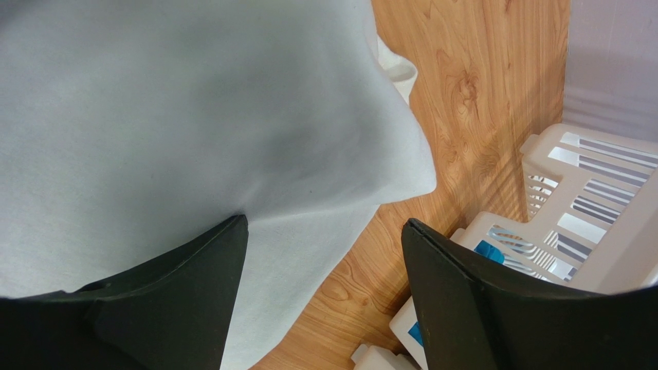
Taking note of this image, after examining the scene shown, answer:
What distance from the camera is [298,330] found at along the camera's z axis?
269 mm

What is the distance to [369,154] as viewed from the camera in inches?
6.65

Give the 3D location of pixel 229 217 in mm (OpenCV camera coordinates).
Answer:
(-41, 14, 142)

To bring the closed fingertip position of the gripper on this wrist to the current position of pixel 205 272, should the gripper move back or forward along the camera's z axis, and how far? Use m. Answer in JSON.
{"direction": "back", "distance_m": 0.050}

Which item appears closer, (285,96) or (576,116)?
(285,96)

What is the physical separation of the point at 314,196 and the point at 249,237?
0.123ft

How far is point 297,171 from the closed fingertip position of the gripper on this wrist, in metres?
0.027

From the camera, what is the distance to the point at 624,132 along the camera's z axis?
374mm

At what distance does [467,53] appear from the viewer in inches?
9.78

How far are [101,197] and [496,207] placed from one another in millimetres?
415

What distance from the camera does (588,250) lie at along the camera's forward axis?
0.275 m

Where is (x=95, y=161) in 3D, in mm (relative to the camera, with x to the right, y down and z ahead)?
(-75, -7, 108)

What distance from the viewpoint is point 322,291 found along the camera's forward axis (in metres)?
0.265

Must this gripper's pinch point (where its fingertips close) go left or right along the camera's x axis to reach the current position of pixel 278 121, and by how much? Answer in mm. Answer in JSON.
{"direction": "left", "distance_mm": 19}

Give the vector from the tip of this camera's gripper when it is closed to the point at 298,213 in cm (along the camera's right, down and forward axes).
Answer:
(-1.2, -0.2, 1.8)

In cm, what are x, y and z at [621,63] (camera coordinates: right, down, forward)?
(28.9, -11.7, 32.0)

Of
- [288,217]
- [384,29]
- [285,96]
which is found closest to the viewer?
[285,96]

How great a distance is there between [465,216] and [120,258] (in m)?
0.337

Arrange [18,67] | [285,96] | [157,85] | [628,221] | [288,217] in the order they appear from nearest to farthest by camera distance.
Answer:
[18,67]
[157,85]
[285,96]
[288,217]
[628,221]

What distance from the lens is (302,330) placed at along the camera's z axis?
0.272 meters

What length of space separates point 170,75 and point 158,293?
7.5 cm

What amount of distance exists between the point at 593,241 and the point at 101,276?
34.7cm

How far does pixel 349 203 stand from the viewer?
0.181 meters

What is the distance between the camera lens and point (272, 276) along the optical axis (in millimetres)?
175

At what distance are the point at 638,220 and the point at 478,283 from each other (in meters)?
0.282

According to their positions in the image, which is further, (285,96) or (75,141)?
(285,96)

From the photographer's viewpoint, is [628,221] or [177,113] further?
[628,221]
